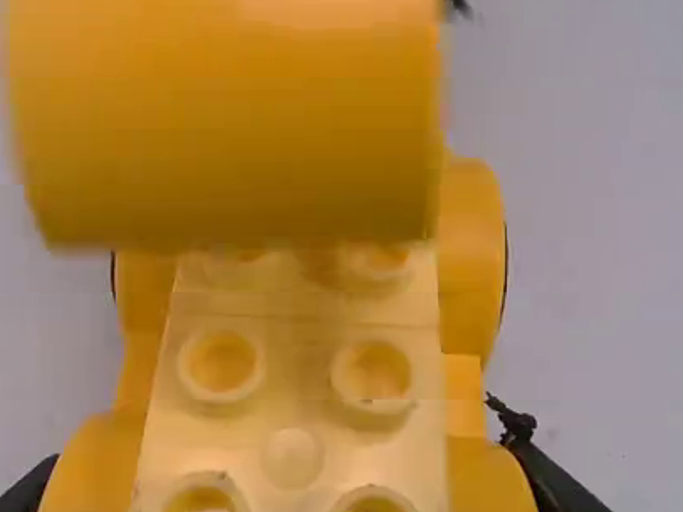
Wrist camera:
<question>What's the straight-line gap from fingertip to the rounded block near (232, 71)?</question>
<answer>Around 0.067 m</answer>
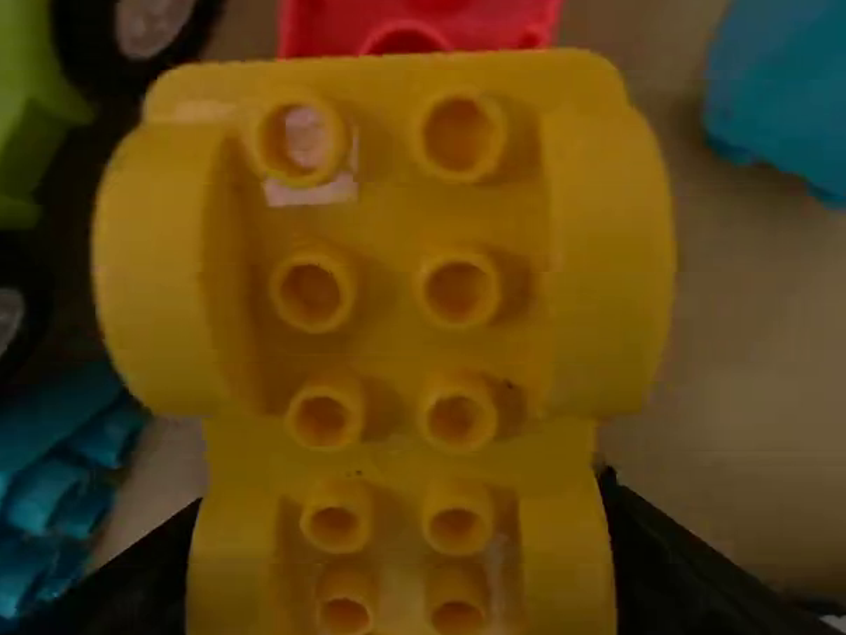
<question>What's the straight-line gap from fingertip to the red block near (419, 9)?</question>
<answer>Around 0.078 m</answer>
